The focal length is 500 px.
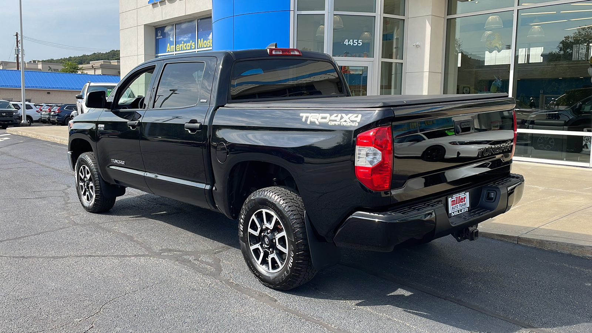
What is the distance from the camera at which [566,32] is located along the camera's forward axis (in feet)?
35.7

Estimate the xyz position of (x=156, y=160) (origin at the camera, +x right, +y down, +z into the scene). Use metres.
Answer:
(-1.45, -0.06, 5.17)

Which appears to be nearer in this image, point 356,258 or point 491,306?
point 491,306

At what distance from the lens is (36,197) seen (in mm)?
7777

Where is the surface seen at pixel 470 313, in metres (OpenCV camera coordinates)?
(1.26, 1.06, 3.58)

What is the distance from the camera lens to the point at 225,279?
4262 mm

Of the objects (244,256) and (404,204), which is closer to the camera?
(404,204)

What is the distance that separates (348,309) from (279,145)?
4.36 ft

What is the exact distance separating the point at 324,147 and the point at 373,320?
1254mm

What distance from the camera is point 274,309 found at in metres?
3.66

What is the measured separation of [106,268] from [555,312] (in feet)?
12.2

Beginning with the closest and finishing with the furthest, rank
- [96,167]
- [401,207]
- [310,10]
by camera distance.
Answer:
[401,207], [96,167], [310,10]

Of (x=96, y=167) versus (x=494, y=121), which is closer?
(x=494, y=121)

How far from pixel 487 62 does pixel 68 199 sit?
9971mm

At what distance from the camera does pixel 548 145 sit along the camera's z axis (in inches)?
436

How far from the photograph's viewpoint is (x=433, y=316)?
354cm

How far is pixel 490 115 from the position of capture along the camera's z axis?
159 inches

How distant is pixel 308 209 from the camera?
372 centimetres

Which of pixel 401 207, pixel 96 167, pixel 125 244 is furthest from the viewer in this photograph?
pixel 96 167

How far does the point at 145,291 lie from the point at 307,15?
10945 millimetres

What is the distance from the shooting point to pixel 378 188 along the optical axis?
130 inches

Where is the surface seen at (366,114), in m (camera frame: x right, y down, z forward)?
(0.46, -0.35, 3.29)

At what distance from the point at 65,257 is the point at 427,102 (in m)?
3.66
